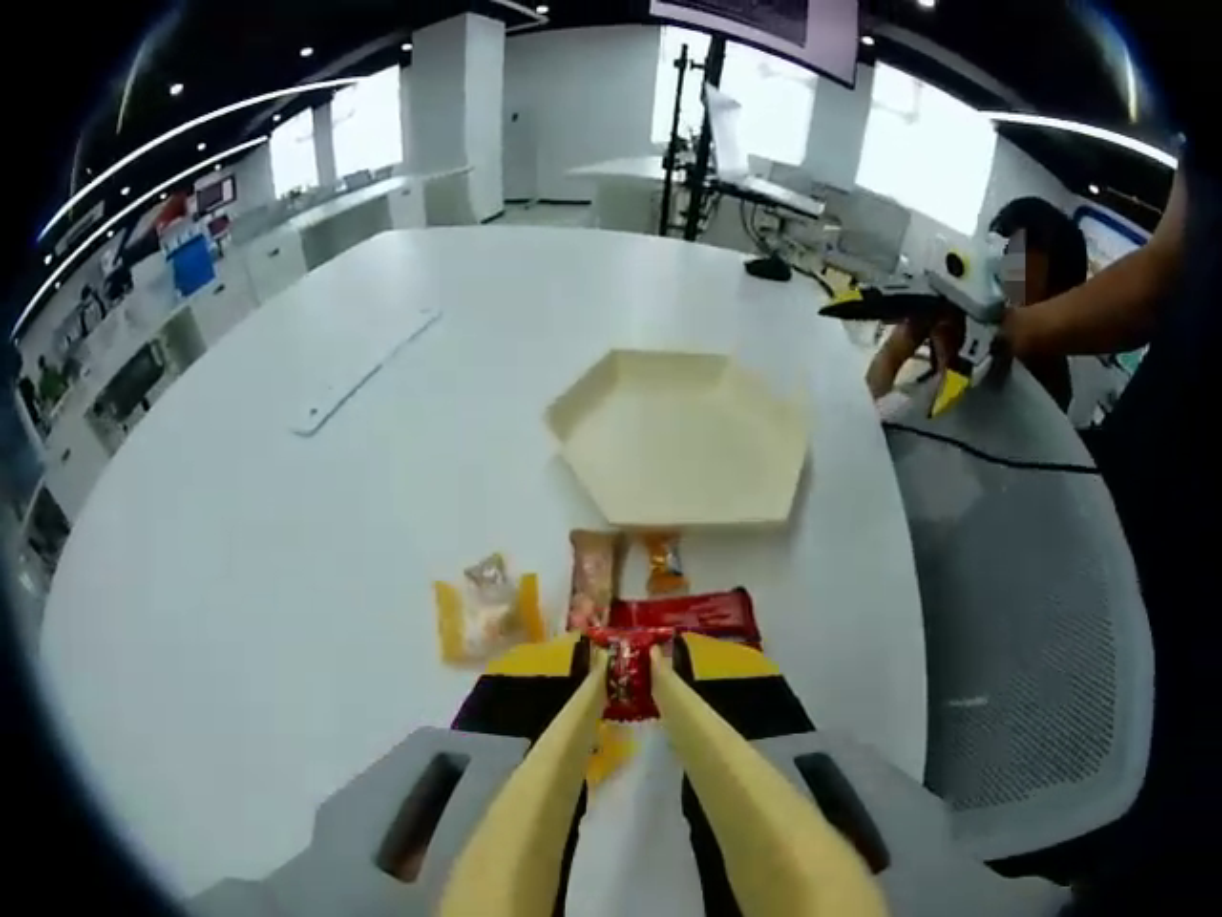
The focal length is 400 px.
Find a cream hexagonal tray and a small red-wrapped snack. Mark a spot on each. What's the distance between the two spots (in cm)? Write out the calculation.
Cream hexagonal tray: pixel (680, 438), depth ≈ 33.8 cm
Small red-wrapped snack: pixel (631, 677), depth ≈ 10.5 cm
Difference in the image plane ≈ 9.3 cm
Depth difference = 33.8 - 10.5 = 23.3 cm
Straight-line distance = sqrt(difference in the image plane^2 + depth difference^2) = sqrt(9.3^2 + 23.3^2) = 25.1 cm
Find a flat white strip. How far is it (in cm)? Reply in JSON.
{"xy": [363, 373], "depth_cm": 39.4}
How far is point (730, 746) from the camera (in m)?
0.05
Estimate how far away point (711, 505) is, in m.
0.29
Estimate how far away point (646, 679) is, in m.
0.10
